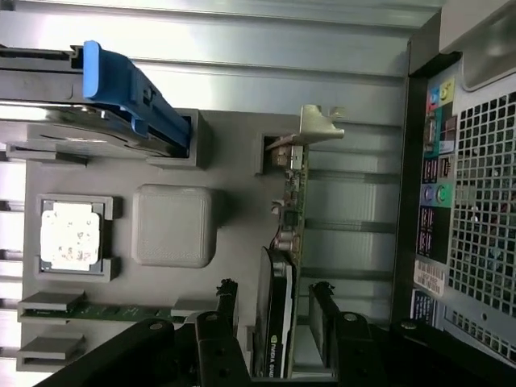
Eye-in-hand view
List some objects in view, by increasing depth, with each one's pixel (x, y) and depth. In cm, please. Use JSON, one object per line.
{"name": "silver CPU chip", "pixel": [70, 232], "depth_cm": 23.6}
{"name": "grey plastic tray", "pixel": [251, 226], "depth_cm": 25.6}

